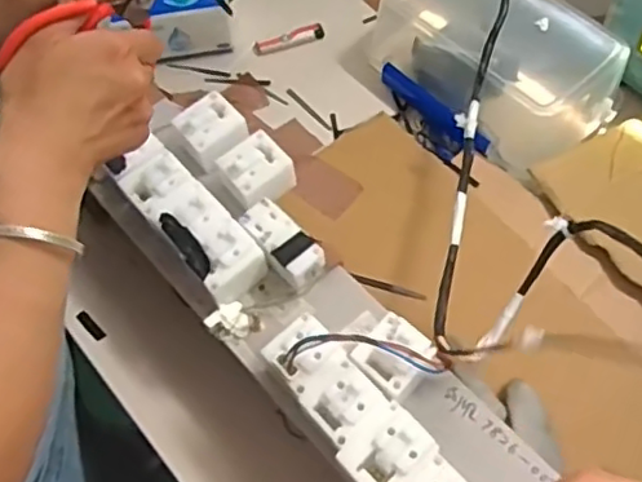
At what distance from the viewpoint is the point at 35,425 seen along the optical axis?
448 millimetres

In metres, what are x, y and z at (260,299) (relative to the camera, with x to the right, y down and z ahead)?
(-0.049, 0.046, 0.606)

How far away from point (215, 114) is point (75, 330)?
226 millimetres

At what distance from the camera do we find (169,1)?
76.9 centimetres

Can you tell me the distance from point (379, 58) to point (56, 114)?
0.44 m

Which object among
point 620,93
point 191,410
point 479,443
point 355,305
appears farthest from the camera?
point 620,93

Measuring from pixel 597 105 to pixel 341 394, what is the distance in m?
0.43

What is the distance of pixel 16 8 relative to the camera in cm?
46.9

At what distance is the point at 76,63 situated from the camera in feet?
1.46

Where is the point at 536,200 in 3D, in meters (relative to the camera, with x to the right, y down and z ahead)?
(0.211, -0.040, 0.708)

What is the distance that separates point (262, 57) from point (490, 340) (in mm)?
453

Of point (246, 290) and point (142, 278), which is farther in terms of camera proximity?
point (142, 278)

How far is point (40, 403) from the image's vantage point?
0.44 meters

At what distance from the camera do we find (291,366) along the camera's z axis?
529 mm

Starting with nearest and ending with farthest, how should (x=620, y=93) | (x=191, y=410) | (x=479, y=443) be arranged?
(x=479, y=443) → (x=191, y=410) → (x=620, y=93)

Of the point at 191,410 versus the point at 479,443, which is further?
the point at 191,410

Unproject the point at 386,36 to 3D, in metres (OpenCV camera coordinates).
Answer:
(0.073, -0.225, 0.788)

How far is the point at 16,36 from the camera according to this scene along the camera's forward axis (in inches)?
17.26

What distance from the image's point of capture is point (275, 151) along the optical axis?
619 mm

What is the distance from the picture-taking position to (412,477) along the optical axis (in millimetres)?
494

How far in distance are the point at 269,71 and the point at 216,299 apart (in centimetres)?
34.3

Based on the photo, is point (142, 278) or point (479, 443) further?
point (142, 278)

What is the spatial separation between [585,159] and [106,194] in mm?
455
